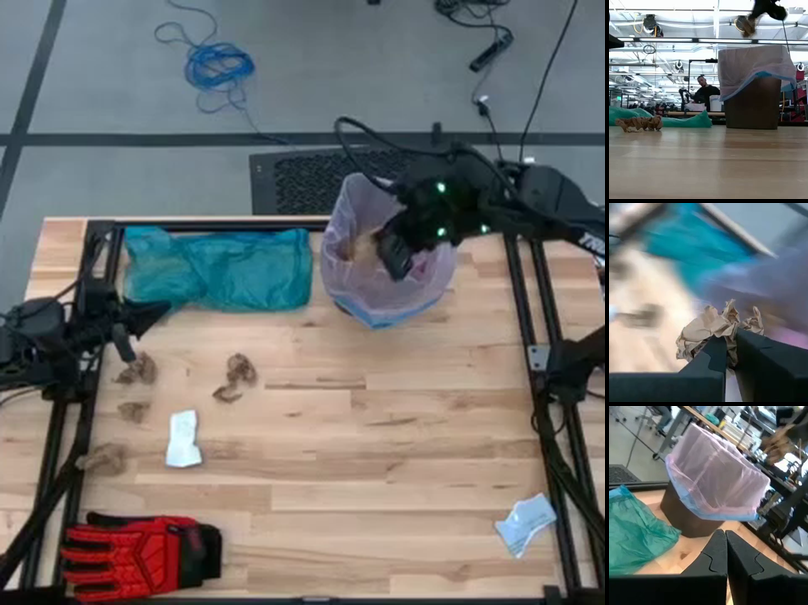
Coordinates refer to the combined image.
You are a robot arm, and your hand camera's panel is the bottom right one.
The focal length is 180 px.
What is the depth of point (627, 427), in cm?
363.2
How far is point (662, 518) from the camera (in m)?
0.488
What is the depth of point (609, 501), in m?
0.382
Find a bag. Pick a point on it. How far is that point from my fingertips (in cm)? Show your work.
Where the fingertips would meet: pixel (726, 538), depth ≈ 11.0 cm
Bag: pixel (714, 480), depth ≈ 38.2 cm
Forward = object depth - fingertip depth = 38.2 - 11.0 = 27.2 cm
Right of the fingertips ≈ -0.1 cm
Down from the fingertips ≈ -7.5 cm
Straight-line distance = sqrt(forward^2 + right^2 + down^2) = sqrt(27.2^2 + (-0.1)^2 + (-7.5)^2) = 28.2 cm
